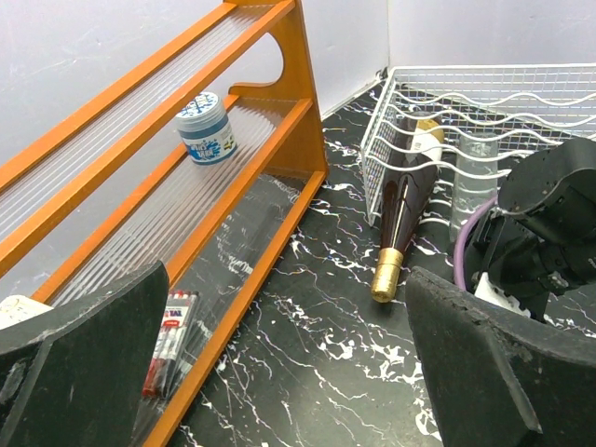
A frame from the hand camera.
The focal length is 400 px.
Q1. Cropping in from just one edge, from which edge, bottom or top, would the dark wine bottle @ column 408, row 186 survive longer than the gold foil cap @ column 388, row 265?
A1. bottom

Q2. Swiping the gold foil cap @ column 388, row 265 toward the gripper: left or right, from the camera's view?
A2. left

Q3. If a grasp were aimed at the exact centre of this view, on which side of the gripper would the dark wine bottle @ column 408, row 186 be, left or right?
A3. right

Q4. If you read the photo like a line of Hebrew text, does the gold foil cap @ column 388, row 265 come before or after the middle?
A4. before

